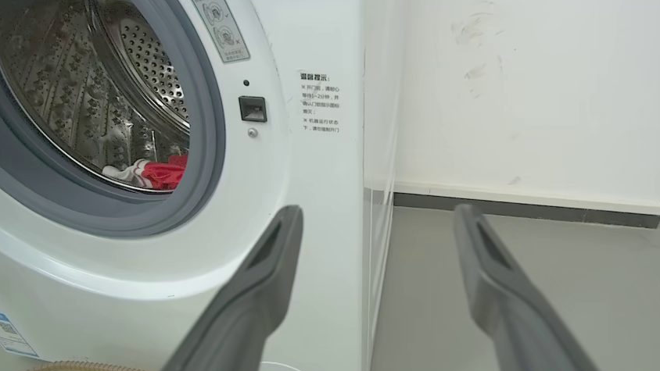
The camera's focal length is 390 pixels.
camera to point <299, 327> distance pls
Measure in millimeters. 454 mm
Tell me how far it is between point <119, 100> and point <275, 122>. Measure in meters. 0.456 m
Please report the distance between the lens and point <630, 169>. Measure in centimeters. 82.3 cm
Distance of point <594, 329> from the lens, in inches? 25.7 in
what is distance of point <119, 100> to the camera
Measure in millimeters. 671 mm
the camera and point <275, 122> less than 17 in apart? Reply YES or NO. YES
